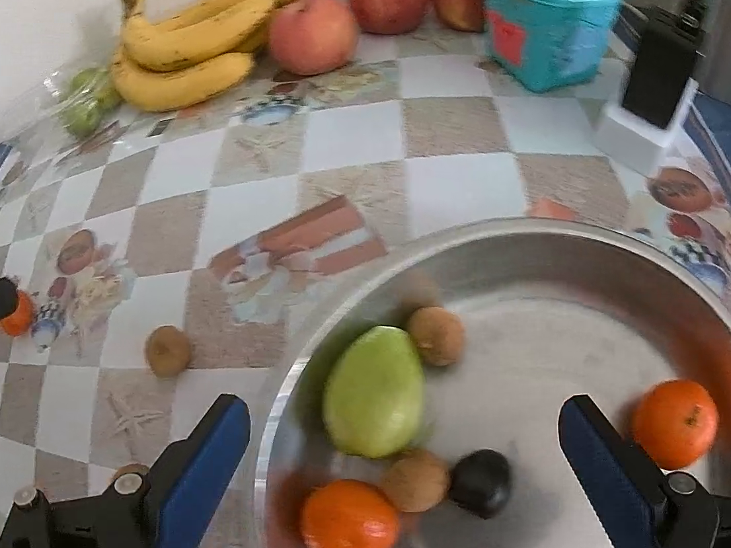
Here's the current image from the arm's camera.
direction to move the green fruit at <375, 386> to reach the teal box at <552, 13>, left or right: right
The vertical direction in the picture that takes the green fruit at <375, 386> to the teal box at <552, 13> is up.
